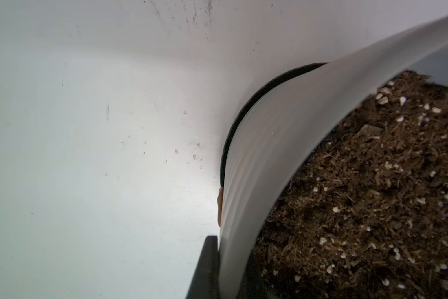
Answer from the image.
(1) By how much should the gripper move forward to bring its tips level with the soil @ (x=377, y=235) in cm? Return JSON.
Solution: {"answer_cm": 3.2}
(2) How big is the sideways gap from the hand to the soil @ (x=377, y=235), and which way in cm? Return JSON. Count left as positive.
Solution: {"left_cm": -10.8}
